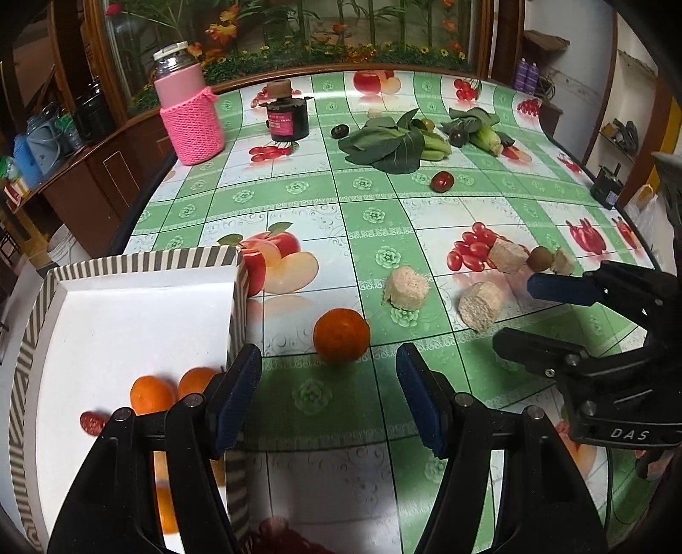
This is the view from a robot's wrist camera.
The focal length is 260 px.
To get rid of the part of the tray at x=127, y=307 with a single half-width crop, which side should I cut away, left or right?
left
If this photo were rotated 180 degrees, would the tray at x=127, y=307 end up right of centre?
yes
